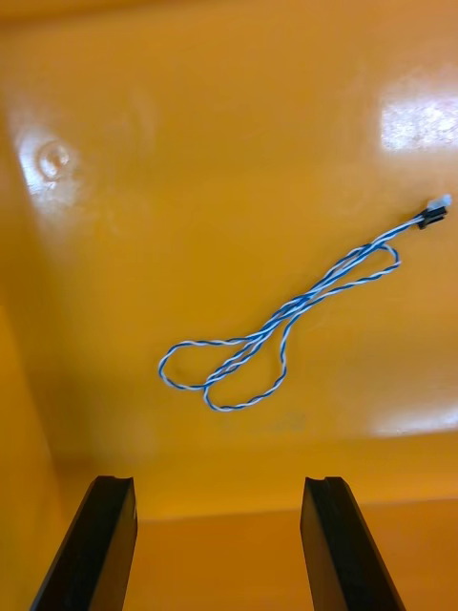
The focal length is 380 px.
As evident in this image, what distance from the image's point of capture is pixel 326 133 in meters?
0.166

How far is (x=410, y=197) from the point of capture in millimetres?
173

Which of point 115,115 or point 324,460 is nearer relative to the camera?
point 115,115

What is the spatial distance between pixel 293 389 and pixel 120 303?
10.2 centimetres

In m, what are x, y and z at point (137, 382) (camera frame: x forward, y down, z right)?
(0.205, 0.042, -0.045)

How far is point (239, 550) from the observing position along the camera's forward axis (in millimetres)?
211

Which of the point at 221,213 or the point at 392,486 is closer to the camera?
the point at 221,213

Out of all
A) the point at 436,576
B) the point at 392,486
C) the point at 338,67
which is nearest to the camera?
the point at 338,67

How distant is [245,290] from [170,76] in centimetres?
10.1

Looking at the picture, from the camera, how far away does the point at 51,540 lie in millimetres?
217

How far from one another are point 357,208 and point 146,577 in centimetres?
22.1

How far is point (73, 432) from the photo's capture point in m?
0.216

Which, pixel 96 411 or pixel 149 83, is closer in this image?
pixel 149 83

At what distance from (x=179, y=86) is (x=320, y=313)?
0.124m

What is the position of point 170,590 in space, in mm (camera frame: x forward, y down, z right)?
(195, 149, -26)

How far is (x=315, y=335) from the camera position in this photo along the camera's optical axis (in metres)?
0.195

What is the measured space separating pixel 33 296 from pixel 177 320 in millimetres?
75

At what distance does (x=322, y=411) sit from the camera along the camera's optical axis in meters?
0.208

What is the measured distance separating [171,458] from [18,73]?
0.207 m

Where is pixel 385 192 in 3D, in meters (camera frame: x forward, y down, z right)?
(0.173, -0.052, 0.076)

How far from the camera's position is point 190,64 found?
0.159 m

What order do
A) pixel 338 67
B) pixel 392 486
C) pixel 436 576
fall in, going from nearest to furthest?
1. pixel 338 67
2. pixel 436 576
3. pixel 392 486

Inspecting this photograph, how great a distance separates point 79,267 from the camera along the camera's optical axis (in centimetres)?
18.7
